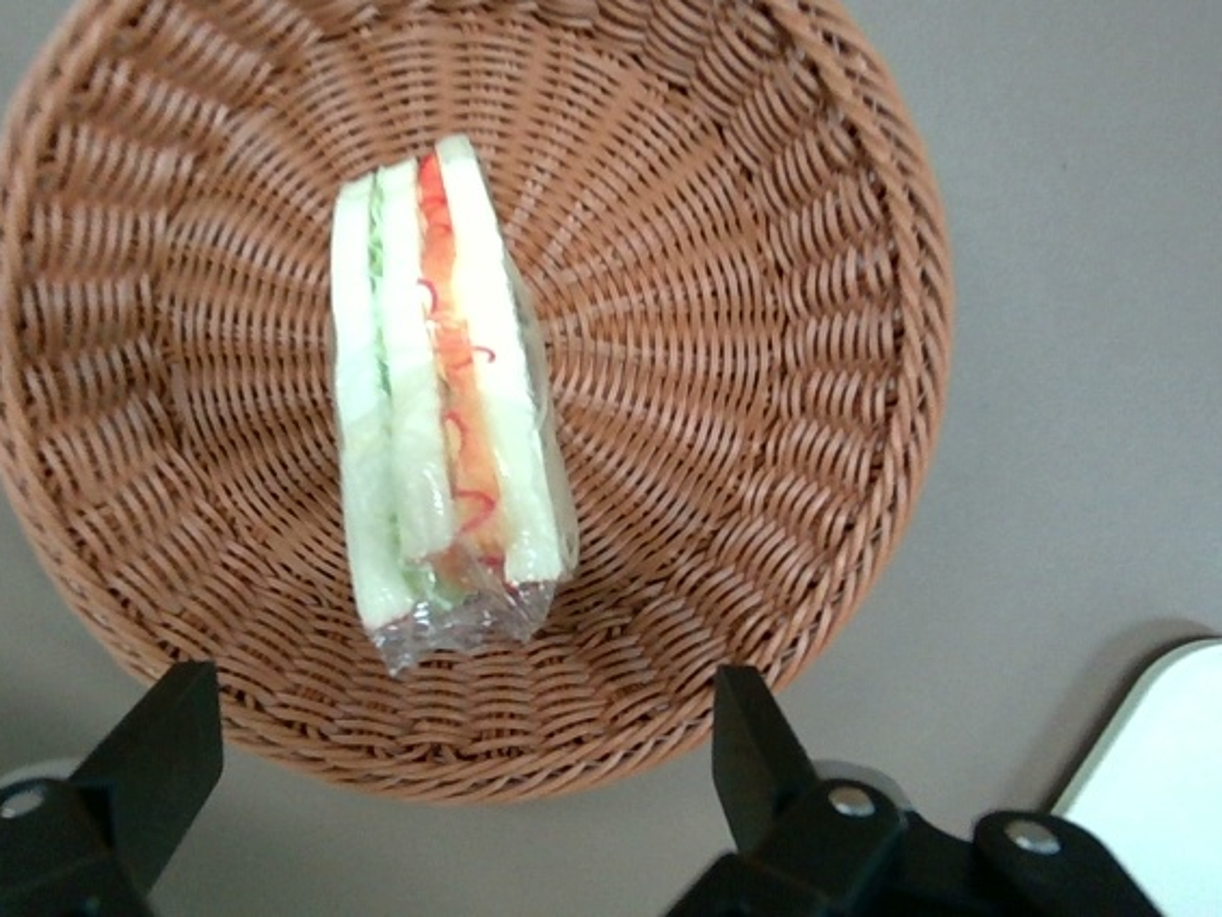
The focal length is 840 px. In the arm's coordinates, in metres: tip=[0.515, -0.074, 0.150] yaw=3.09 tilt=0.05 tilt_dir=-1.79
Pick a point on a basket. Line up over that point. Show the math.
Basket: at (771, 158)
Spot straight below the gripper: (480, 625)
Gap right in the picture ≈ 0.092 m
Gap up in the picture ≈ 0.118 m
Picture right, in the arm's axes = (cos(yaw), sin(yaw)) = (cos(3.09), sin(3.09)) = (-0.999, 0.052)
Picture up, in the arm's axes = (-sin(yaw), cos(yaw)) = (-0.052, -0.999)
Move = gap right × picture right + gap up × picture up = 0.092 × (-0.999, 0.052) + 0.118 × (-0.052, -0.999) = (-0.098, -0.113) m
Target = tip + move = (0.515, -0.074) + (-0.098, -0.113) = (0.417, -0.187) m
Length of the move = √((-0.098)² + (-0.113)²) = 0.150 m
Lined up to begin with (within 0.02 m)? 0.150 ≥ 0.02, so no
